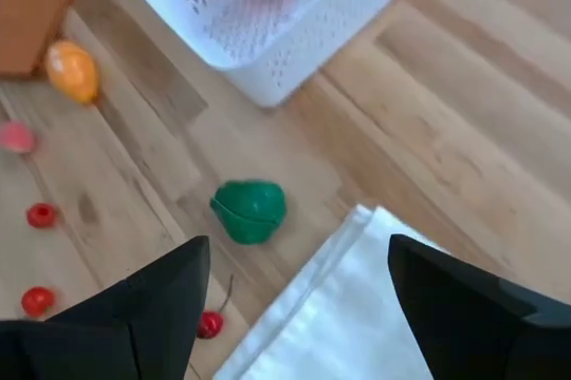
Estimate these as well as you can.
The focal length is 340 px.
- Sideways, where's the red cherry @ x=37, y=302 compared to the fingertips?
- left 21.6cm
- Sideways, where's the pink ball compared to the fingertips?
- left 26.8cm
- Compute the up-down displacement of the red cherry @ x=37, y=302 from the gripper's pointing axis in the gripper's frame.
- down 14.1cm
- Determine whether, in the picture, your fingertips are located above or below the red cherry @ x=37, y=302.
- above
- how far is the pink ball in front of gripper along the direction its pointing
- 24.4cm
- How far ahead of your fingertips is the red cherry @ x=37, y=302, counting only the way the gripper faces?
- 14.9cm
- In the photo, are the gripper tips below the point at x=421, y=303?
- no
